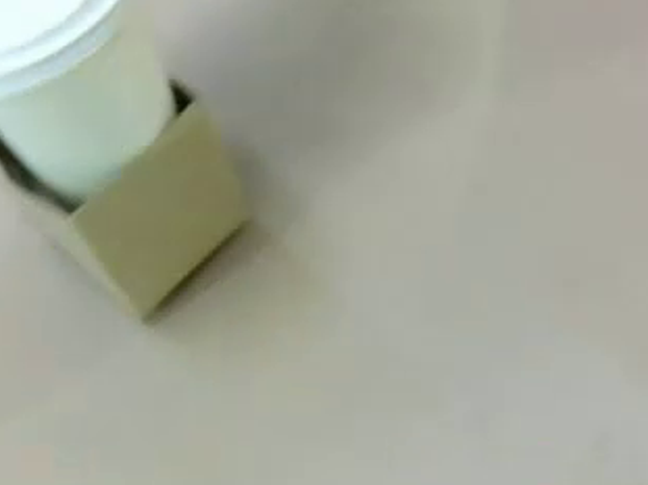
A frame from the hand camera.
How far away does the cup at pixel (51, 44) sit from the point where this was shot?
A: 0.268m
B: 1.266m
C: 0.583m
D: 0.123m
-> A: 0.268m
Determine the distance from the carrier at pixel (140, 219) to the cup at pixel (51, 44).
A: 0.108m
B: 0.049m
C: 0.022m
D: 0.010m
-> A: 0.108m
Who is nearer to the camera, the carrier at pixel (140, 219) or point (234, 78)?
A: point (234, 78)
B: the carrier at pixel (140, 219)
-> B: the carrier at pixel (140, 219)
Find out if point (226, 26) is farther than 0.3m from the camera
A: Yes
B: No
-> A: Yes
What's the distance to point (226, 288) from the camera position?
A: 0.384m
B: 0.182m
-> A: 0.384m
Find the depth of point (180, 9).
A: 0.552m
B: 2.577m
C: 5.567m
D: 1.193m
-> A: 0.552m
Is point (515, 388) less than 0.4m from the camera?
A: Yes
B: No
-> A: Yes
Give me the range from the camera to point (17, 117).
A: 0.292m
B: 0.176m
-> A: 0.292m
